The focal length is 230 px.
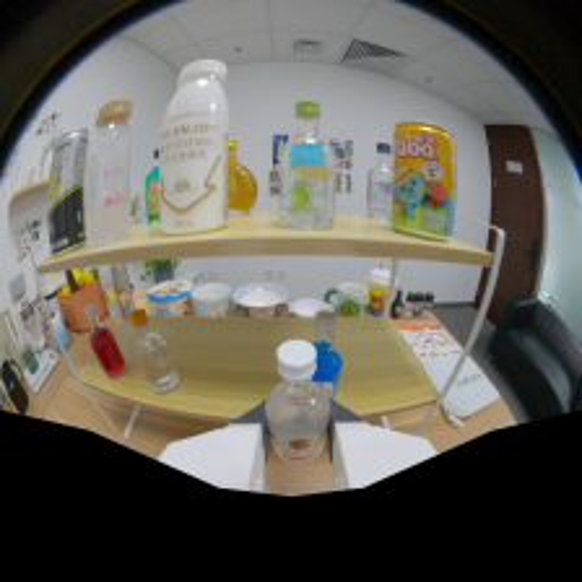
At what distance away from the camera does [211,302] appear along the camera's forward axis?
57.4cm

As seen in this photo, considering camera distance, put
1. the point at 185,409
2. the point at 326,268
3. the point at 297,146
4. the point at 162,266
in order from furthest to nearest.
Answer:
1. the point at 326,268
2. the point at 162,266
3. the point at 185,409
4. the point at 297,146

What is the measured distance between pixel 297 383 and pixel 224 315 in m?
0.564

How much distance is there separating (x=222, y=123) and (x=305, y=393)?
172 mm

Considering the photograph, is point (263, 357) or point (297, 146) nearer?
point (297, 146)

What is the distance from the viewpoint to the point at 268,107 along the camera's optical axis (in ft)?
4.775

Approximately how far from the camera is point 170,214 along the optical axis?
0.130 m

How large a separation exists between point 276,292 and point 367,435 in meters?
0.602

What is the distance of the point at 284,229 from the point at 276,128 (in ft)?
6.398

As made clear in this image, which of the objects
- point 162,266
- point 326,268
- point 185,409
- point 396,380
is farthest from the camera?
point 326,268

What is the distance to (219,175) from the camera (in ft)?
0.440

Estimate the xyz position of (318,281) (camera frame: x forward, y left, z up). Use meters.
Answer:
(2.157, -0.259, 0.102)

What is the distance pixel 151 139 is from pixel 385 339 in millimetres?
2013

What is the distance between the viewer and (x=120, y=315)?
2.077 ft

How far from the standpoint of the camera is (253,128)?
1539 mm

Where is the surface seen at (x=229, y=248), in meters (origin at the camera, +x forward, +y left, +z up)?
(0.126, 0.035, 0.026)

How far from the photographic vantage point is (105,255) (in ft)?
0.398

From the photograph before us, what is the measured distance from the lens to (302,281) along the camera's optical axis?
2152 mm

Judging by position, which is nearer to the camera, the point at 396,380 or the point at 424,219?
the point at 424,219

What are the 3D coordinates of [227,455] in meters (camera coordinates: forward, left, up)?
(0.063, 0.023, -0.058)

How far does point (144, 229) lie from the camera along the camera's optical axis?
0.658 feet

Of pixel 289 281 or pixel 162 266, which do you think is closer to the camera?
pixel 162 266

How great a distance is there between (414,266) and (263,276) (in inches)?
60.76
